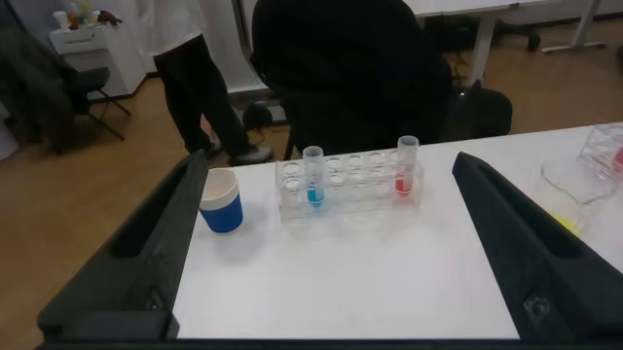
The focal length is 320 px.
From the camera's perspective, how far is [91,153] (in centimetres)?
215.5

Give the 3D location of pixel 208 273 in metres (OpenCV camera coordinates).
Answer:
(-0.143, 0.148, 0.465)

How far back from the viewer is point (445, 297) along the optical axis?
40.2 centimetres

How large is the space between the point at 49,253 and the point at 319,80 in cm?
156.8

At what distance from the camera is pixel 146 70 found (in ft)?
10.45

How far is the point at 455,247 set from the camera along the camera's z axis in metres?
0.46

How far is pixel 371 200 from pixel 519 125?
1.87 m

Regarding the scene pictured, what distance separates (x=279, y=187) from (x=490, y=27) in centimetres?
169.6

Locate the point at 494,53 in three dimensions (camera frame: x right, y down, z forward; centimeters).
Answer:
(170.7, -108.7, 282.0)

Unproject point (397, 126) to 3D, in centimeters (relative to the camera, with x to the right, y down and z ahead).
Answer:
(24.2, -12.4, 82.6)

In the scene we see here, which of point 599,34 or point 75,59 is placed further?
point 599,34

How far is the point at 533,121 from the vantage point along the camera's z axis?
193.8 cm

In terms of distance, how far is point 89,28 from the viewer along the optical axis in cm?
249.2

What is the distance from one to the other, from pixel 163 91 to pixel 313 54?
2.57 meters

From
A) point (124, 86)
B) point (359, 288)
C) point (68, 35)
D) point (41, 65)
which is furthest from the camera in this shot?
point (124, 86)

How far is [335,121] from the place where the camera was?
0.84 meters

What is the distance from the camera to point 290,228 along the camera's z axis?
516 mm

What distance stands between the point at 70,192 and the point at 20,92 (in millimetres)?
728

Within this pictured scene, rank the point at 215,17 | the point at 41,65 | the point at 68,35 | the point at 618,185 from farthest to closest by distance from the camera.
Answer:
the point at 68,35 → the point at 41,65 → the point at 215,17 → the point at 618,185

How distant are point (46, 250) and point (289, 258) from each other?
161.6cm

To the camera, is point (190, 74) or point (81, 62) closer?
point (190, 74)

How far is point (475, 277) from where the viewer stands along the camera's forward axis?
420 millimetres

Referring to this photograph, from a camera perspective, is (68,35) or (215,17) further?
(68,35)
